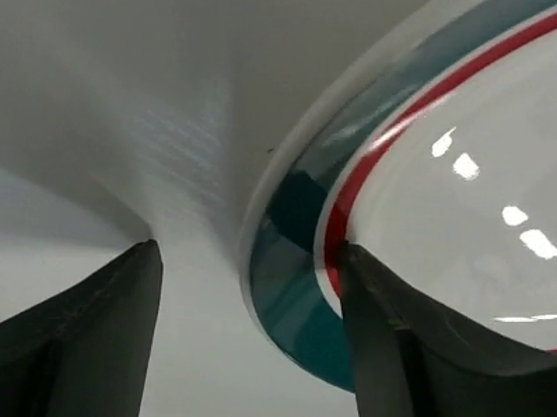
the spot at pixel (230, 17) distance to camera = 0.10m.
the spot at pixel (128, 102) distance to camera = 0.11m.
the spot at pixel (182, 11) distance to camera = 0.10m.
